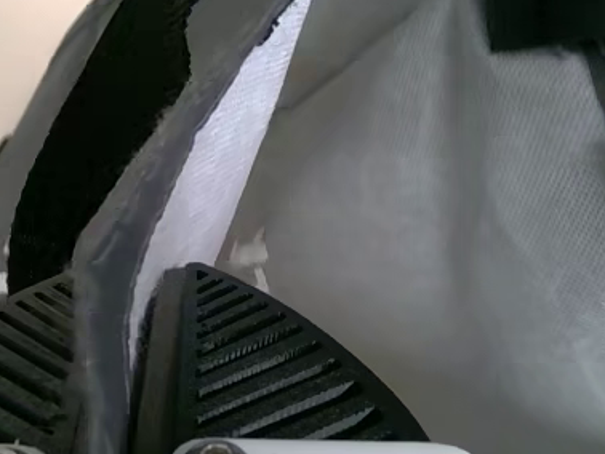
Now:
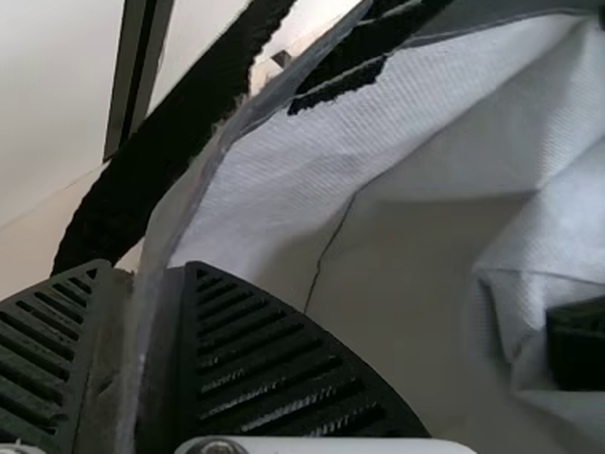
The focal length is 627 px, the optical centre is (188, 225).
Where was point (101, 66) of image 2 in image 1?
out of view
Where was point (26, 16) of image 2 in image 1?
out of view
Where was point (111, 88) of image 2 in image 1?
out of view
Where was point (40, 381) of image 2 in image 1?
on the gripper
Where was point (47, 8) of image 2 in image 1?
out of view
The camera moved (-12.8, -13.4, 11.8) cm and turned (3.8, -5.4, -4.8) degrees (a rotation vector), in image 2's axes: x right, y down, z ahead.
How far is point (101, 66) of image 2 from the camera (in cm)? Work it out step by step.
Same point in image 1: out of view, so can't triangulate
Estimated depth ≈ 37.1 cm
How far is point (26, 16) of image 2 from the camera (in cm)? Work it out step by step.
Same point in image 1: out of view, so can't triangulate
Estimated depth ≈ 29.1 cm
